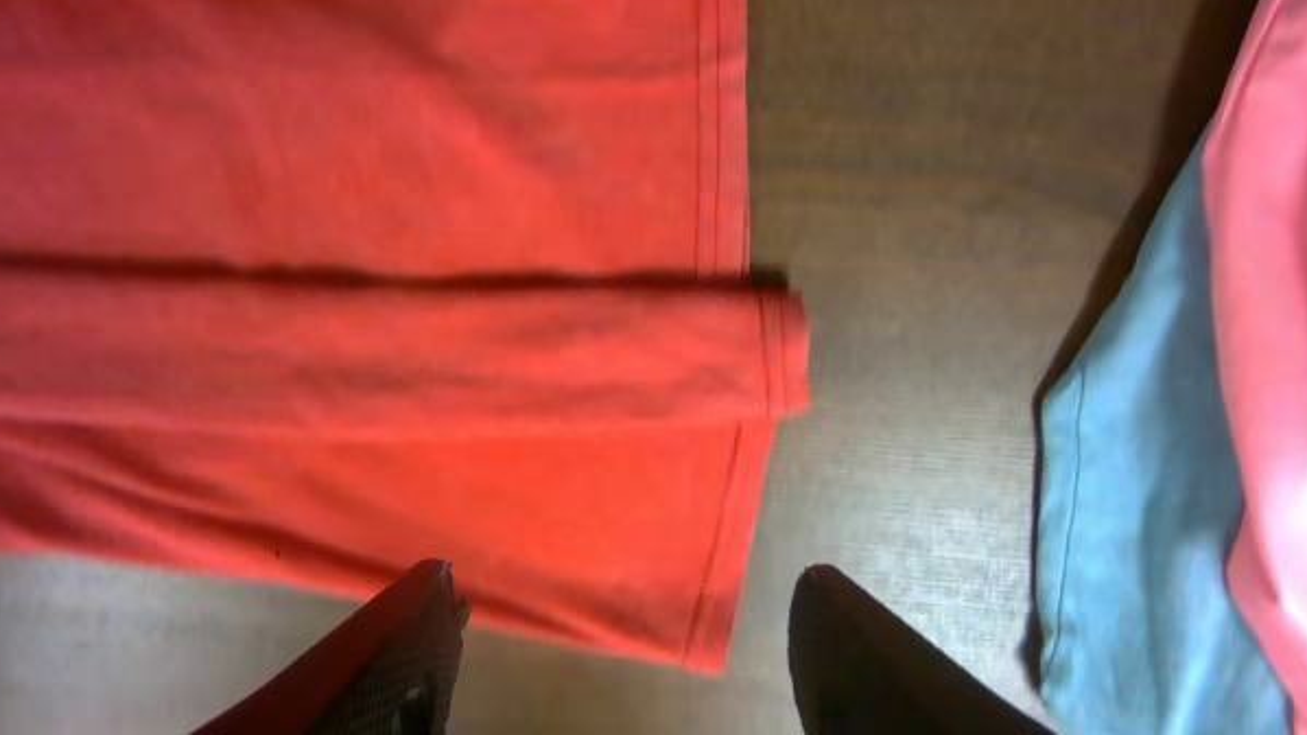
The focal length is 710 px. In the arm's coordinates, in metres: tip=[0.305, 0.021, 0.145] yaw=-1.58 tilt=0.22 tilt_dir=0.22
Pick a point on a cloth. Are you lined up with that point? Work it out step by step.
Cloth: pixel (1157, 668)
Spot straight below the gripper: (648, 343)
Gap right in the picture ≈ 0.177 m
Gap up in the picture ≈ -0.108 m
Picture right, in the arm's axes = (cos(yaw), sin(yaw)) = (cos(-1.58), sin(-1.58)) = (-0.009, -1.000)
Picture up, in the arm's axes = (-sin(yaw), cos(yaw)) = (1.000, -0.009)
Move = gap right * picture right + gap up * picture up = 0.177 * (-0.009, -1.000) + (-0.108) * (1.000, -0.009) = (-0.110, -0.176) m
Target = tip + move = (0.305, 0.021) + (-0.110, -0.176) = (0.195, -0.155) m
Length of the move = sqrt((-0.110)^2 + (-0.176)^2) = 0.208 m
Lined up (within 0.02 m)? 0.208 >= 0.02, so no
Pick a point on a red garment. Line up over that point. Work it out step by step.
Red garment: pixel (350, 333)
Spot straight below the gripper: (648, 343)
Gap right in the picture ≈ -0.106 m
Gap up in the picture ≈ 0.002 m
Picture right, in the arm's axes = (cos(yaw), sin(yaw)) = (cos(-1.58), sin(-1.58)) = (-0.009, -1.000)
Picture up, in the arm's axes = (-sin(yaw), cos(yaw)) = (1.000, -0.009)
Move = gap right * picture right + gap up * picture up = -0.106 * (-0.009, -1.000) + 0.002 * (1.000, -0.009) = (0.003, 0.106) m
Target = tip + move = (0.305, 0.021) + (0.003, 0.106) = (0.308, 0.127) m
Length of the move = sqrt(0.003^2 + 0.106^2) = 0.106 m
Lined up before the move (within 0.02 m)? 0.106 >= 0.02, so no
